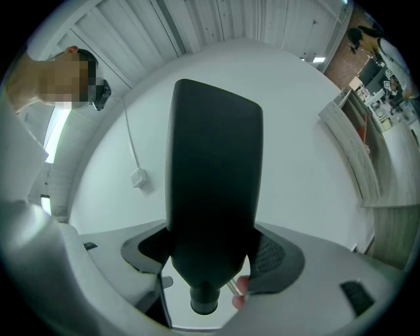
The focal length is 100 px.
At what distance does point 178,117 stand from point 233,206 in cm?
7.9

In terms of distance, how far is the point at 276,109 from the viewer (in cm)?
45.8

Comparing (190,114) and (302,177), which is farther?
(302,177)

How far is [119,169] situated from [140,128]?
338 mm

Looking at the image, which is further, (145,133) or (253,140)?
(145,133)

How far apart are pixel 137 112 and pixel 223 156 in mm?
979

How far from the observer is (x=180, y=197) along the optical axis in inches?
2.70

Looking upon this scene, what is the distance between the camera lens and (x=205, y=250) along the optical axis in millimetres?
76

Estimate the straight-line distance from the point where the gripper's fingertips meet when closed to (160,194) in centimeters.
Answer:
46.2

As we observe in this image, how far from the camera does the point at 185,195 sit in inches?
2.72

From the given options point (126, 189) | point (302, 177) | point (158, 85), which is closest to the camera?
point (302, 177)

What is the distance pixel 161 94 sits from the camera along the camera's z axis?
646 mm

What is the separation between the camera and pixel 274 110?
0.458m

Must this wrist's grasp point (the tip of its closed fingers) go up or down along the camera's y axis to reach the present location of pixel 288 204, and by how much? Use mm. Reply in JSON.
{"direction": "down", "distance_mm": 102}

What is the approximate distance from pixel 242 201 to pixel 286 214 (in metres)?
0.451

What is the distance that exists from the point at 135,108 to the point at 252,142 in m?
1.068

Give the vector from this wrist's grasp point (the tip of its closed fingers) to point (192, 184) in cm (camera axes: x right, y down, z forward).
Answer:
(-0.6, -4.3, -3.7)

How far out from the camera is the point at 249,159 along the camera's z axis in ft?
0.248

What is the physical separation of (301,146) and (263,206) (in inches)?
14.46

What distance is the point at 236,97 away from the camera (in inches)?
2.81

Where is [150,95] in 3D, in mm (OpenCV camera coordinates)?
(-535, -667, 680)

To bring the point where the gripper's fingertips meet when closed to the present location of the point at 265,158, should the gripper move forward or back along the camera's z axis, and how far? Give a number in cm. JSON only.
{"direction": "forward", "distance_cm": 31.6}

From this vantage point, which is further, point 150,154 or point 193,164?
point 150,154

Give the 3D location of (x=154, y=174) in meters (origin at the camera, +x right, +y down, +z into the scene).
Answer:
(-0.311, 0.030, 0.507)

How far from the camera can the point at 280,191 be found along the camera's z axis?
1.248 ft

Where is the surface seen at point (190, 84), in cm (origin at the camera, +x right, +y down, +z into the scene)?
(-1.6, -6.8, 6.4)

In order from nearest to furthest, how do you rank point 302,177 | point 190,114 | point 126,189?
point 190,114 < point 302,177 < point 126,189
